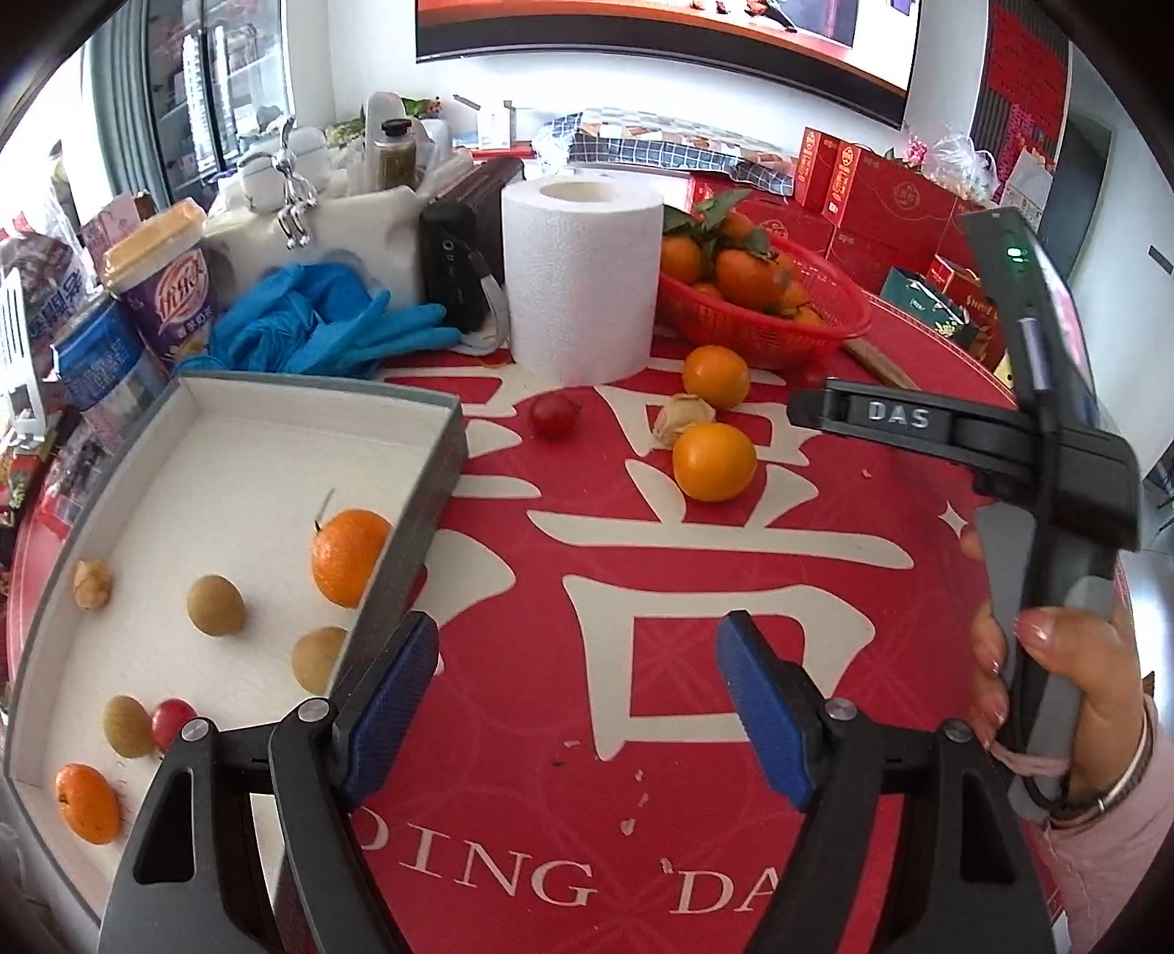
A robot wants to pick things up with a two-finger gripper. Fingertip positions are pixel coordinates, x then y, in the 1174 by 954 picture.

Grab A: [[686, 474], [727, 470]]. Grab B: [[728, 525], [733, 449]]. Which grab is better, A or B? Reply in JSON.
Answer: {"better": "B", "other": "too_narrow"}

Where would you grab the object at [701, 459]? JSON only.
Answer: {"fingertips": [[627, 466], [783, 492]]}

